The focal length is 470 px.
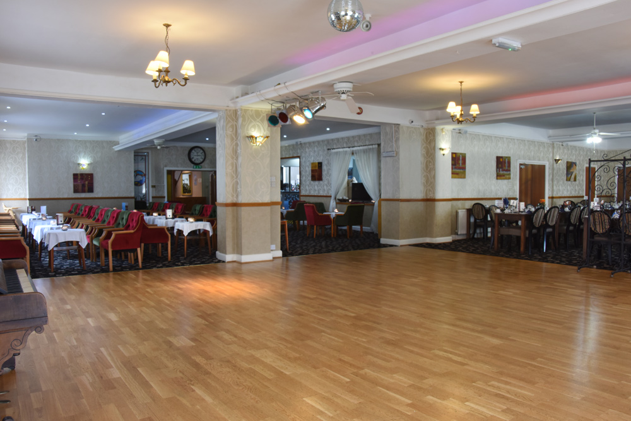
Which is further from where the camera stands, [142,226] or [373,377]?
[142,226]

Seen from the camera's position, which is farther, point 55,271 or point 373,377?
point 55,271

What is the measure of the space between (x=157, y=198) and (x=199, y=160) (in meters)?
2.05

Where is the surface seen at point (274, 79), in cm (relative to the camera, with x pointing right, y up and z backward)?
(-66, 210, -757)

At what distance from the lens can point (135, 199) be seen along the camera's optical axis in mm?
17531

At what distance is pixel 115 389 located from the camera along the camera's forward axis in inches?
122

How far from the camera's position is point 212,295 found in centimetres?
583

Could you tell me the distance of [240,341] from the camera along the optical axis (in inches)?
160

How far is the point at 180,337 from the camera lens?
4.18 metres

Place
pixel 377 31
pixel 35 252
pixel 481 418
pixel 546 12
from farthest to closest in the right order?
pixel 35 252
pixel 377 31
pixel 546 12
pixel 481 418

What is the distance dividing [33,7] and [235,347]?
3.79m

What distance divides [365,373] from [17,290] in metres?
2.32

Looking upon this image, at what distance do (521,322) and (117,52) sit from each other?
578cm

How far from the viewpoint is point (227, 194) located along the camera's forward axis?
8445mm

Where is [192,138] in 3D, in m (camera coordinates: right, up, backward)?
(-4.01, 2.35, -15.41)

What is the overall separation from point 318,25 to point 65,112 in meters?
7.81

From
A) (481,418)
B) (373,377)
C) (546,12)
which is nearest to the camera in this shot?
(481,418)

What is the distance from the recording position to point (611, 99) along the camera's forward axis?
7.75 meters

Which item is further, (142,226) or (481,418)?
(142,226)

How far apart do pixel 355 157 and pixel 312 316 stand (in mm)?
9327

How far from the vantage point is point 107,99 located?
24.3 ft

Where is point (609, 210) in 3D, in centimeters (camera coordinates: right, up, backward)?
(600, 0, -962)

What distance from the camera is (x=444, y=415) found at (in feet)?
8.95
